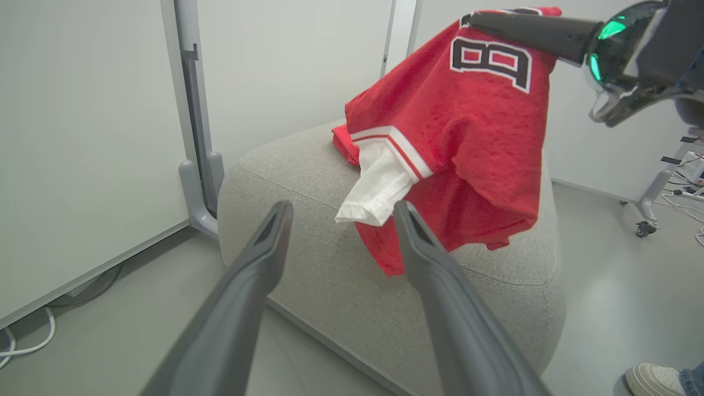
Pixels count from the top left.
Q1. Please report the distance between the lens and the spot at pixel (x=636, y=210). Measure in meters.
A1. 1.223 meters

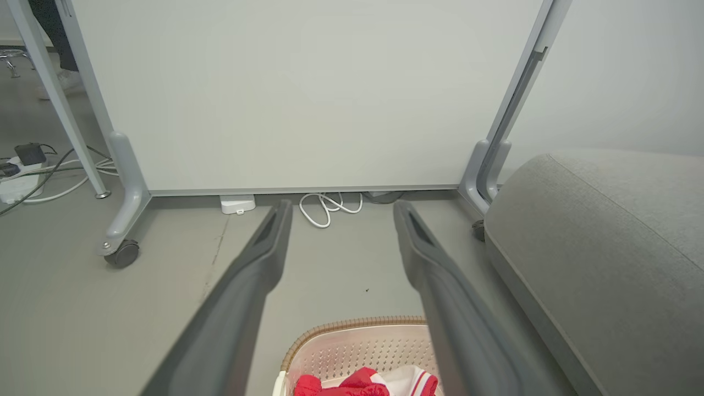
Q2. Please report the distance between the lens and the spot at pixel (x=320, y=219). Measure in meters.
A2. 0.784 meters

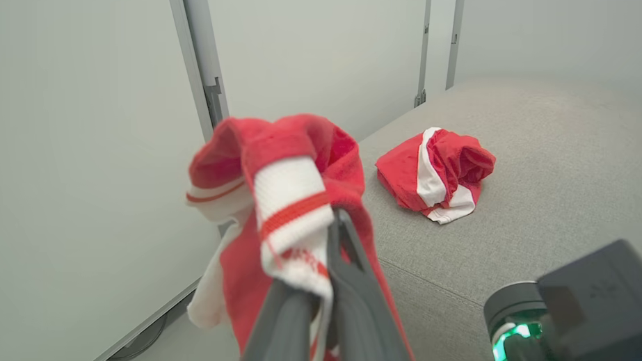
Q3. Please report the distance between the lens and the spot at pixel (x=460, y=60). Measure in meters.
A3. 1.393 meters

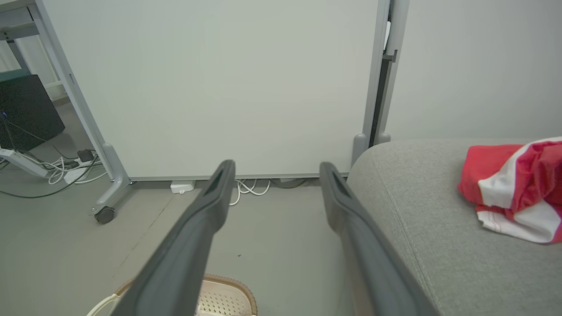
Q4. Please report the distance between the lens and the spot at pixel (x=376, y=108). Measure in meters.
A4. 0.693 meters

